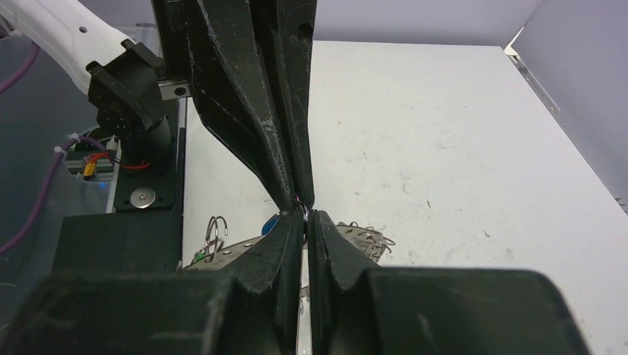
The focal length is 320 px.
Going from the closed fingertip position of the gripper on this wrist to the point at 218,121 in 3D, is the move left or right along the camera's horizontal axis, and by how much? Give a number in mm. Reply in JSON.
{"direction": "left", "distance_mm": 45}

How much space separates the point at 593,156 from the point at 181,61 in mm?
758

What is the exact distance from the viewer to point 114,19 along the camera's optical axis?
598mm

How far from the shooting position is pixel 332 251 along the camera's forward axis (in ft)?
0.31

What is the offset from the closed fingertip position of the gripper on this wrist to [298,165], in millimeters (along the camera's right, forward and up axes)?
(-3, -3, 24)

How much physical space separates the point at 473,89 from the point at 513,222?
0.30 m

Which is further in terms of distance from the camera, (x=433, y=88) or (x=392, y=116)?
(x=433, y=88)

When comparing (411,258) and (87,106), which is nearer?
(411,258)

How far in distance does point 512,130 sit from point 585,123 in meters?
0.17

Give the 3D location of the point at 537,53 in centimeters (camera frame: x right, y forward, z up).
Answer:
(51.6, 72.6, 28.3)

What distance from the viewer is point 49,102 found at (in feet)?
1.53

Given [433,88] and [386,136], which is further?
[433,88]

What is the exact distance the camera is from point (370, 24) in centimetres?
67.5

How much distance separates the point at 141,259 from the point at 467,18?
2.541 feet

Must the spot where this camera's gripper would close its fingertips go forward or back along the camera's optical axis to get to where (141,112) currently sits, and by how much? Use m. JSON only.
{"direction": "forward", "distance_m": 0.185}

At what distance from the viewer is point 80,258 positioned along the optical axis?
35.6cm

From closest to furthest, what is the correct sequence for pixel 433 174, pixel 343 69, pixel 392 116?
pixel 433 174 → pixel 392 116 → pixel 343 69

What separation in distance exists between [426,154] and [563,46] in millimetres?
435

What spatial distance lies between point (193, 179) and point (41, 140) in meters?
0.21

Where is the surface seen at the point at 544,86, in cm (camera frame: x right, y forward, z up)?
(52.5, 71.7, 20.4)

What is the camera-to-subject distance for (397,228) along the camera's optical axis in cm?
44.8

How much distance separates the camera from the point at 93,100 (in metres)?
0.34

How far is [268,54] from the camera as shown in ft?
0.44

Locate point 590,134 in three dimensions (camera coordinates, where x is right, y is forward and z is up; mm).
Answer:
(551, 627, 85)

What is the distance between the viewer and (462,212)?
1.576ft

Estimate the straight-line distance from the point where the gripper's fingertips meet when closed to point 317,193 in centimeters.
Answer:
30.8

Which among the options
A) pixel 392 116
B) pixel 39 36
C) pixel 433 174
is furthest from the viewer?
pixel 392 116
